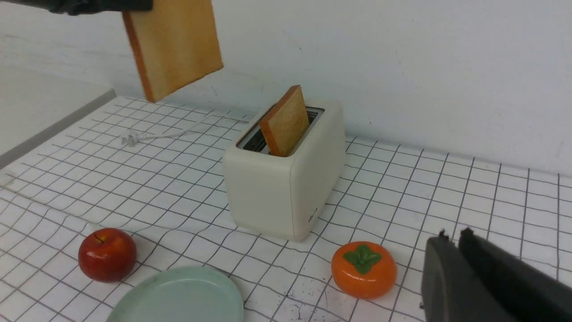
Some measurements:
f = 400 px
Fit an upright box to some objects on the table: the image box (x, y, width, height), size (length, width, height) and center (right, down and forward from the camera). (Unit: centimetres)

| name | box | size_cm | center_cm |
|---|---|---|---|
| orange persimmon | [331, 242, 66, 57] | [7.7, 7.0, 5.7] | [10.4, 15.7, 54.5] |

